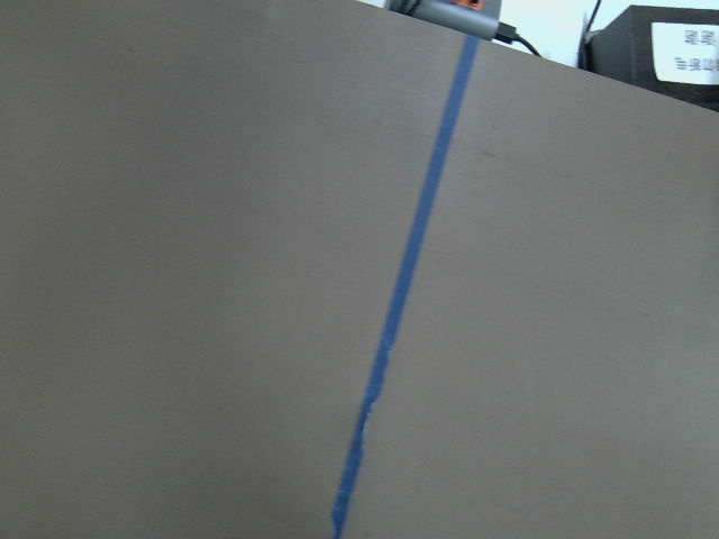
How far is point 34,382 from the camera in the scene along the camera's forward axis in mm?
321

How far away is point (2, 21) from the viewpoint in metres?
0.330

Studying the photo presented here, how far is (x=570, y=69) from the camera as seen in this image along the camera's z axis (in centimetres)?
37.3

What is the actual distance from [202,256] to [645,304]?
1.011 feet

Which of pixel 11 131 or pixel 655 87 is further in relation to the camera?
pixel 655 87

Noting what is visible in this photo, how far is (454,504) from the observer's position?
346 millimetres

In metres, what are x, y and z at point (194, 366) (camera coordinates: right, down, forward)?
(-0.106, 0.063, 0.332)

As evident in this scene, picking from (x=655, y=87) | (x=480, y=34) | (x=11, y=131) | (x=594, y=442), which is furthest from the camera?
(x=480, y=34)

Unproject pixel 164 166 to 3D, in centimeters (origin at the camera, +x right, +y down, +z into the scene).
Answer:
(-12.7, -6.6, 33.7)

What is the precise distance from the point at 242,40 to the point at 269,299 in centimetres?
17.4

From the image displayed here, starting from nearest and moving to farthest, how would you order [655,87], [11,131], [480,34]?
[11,131]
[655,87]
[480,34]

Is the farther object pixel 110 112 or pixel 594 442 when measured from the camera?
pixel 594 442

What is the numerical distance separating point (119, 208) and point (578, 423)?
33.8 cm

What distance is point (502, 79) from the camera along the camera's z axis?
0.367m

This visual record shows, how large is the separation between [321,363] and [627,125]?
0.907ft

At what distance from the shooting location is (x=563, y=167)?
0.368 m

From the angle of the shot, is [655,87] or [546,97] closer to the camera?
[546,97]

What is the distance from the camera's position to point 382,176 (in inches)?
13.89

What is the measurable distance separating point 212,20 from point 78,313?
21.0 centimetres

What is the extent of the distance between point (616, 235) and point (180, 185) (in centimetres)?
30.2

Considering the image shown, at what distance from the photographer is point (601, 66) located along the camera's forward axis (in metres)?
0.452

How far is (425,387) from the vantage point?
0.348 m

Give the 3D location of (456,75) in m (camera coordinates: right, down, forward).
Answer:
(0.067, -0.134, 0.363)
